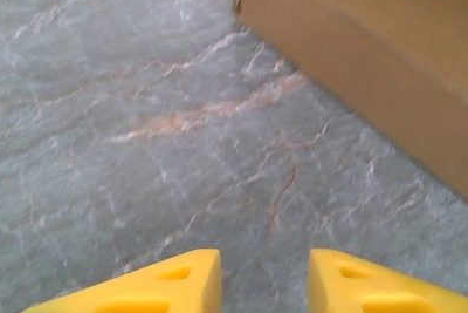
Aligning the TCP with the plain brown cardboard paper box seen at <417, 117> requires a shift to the right.
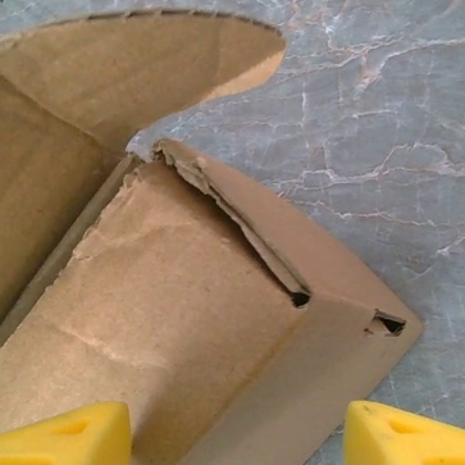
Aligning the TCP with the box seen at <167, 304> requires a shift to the left.
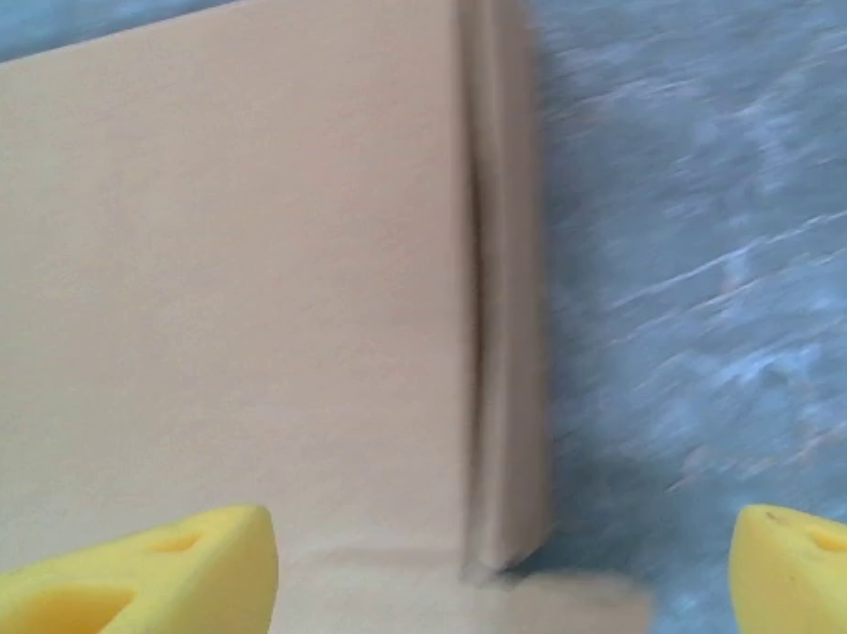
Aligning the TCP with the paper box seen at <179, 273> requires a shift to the left.
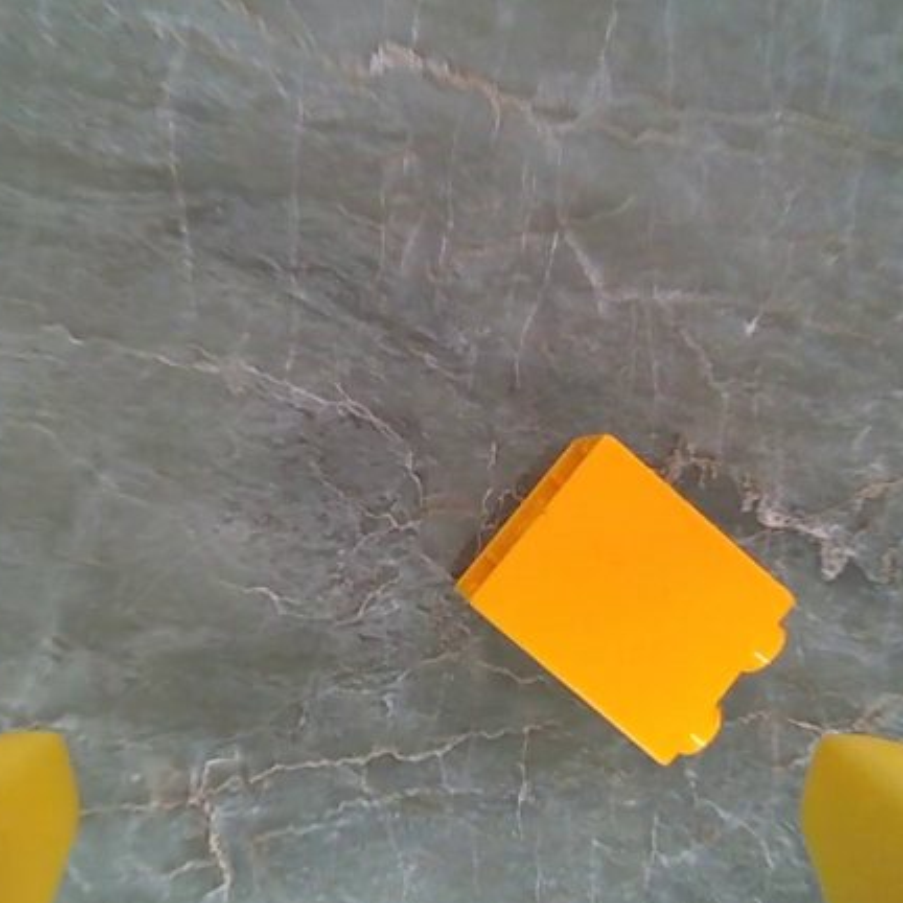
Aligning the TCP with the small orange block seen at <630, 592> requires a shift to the right.
